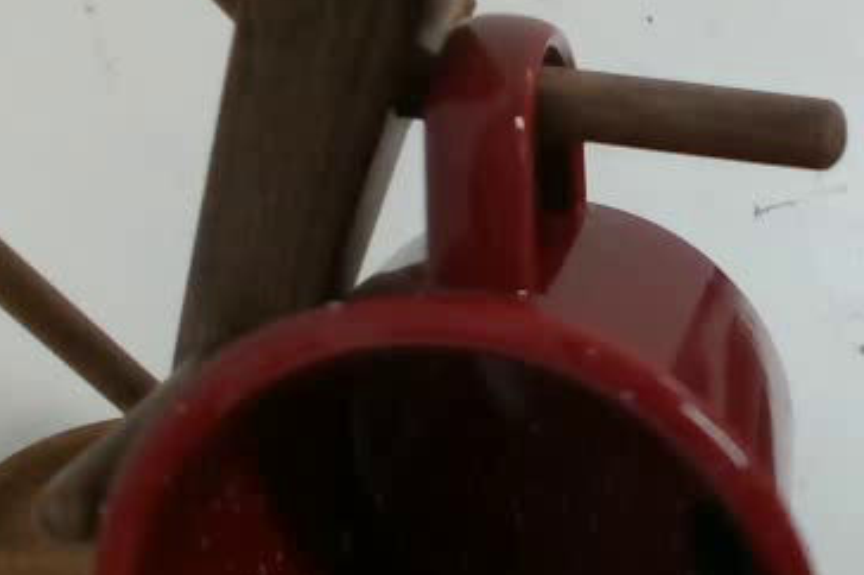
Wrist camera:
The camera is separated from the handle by 0.183 m.
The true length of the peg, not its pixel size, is 0.041 m.
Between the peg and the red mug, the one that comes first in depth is the peg.
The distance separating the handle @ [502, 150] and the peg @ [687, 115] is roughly 0.026 m.
